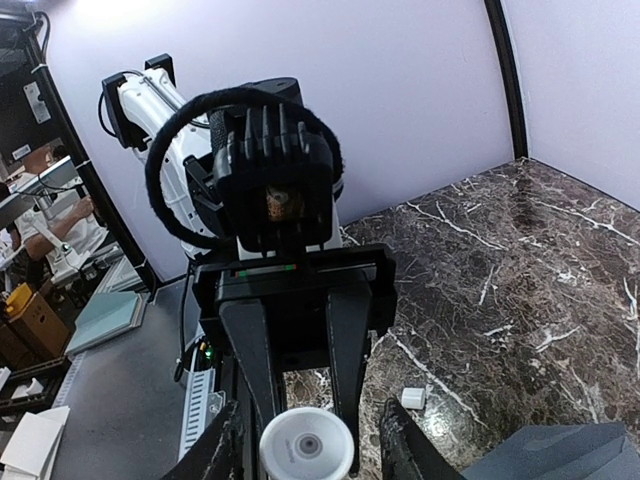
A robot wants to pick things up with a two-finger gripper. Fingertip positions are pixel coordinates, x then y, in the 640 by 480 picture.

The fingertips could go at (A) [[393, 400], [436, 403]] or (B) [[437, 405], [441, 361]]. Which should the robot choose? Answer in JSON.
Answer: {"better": "A", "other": "misses"}

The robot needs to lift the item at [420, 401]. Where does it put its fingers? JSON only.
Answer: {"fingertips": [[396, 406], [436, 396]]}

